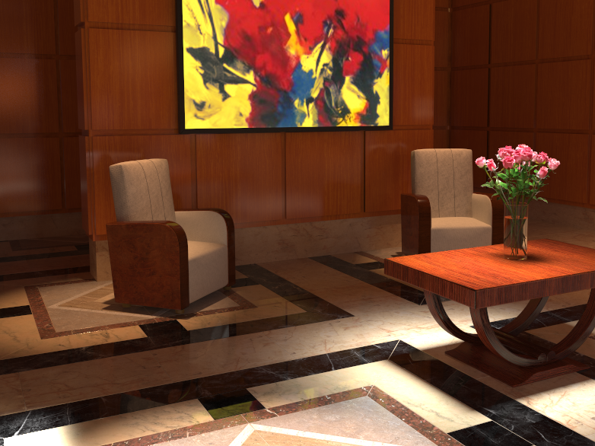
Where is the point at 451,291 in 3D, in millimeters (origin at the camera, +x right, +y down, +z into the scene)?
(697, 310, 3052)

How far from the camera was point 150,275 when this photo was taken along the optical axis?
14.5 feet

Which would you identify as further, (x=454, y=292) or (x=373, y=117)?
(x=373, y=117)

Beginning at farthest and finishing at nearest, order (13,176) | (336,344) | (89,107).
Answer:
(13,176), (89,107), (336,344)

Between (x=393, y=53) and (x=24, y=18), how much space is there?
3.71 metres

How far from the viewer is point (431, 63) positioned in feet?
20.7

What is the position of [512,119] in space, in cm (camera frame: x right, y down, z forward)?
(264, -126, 812)

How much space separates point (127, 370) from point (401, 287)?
224cm

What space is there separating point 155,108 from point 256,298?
1.71 metres

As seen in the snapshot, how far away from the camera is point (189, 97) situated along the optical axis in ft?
17.4

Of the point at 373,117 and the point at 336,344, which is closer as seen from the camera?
the point at 336,344

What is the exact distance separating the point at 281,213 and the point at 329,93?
113cm

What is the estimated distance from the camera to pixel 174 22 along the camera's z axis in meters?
5.22

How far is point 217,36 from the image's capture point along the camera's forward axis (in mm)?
5315

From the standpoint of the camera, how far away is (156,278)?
4.41 meters

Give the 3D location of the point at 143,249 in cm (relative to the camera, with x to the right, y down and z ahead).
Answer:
(-99, 17, 442)

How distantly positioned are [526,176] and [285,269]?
8.74 ft

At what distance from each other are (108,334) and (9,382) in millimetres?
749

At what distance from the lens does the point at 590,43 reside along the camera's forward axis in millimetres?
6970

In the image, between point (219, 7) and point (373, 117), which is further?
point (373, 117)

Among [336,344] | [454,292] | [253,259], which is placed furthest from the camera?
[253,259]

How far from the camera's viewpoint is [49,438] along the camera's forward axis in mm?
2816

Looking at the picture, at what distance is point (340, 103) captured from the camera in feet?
19.3
